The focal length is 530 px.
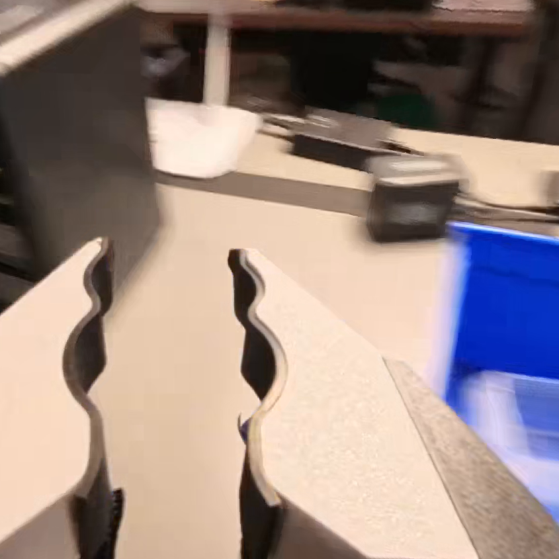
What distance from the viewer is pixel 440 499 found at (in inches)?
2.98

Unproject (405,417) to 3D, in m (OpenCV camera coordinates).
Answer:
(0.019, 0.022, 0.088)

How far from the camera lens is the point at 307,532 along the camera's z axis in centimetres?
6.9

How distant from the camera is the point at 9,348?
0.09 m

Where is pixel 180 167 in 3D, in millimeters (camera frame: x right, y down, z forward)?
(-114, -122, 579)

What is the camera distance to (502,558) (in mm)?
70

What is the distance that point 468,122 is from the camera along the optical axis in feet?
6.92

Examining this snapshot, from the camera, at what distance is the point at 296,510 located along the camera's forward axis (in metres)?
0.07

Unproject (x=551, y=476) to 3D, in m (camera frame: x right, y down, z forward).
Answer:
(0.146, 0.111, 0.327)

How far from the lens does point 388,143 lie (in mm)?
596

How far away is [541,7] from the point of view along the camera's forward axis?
1.63 metres

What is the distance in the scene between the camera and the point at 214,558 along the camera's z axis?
0.914ft

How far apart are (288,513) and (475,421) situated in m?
0.31
